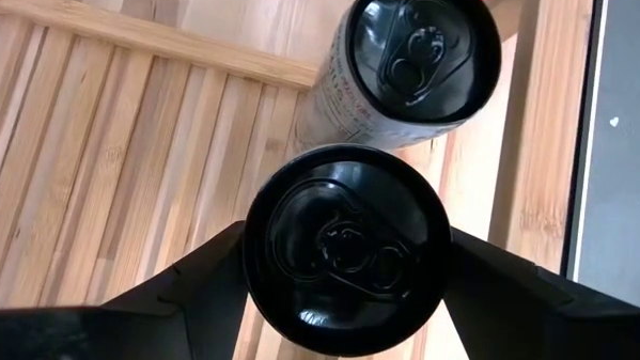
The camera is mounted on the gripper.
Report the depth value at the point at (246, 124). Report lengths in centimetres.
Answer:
25.6 cm
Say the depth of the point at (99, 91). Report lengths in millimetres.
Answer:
238 mm
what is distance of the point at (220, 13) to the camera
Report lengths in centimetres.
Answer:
25.9 cm
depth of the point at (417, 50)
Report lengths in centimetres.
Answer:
11.1 cm
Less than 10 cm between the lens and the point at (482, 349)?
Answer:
yes
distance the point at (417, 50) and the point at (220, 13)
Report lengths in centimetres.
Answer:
20.1 cm
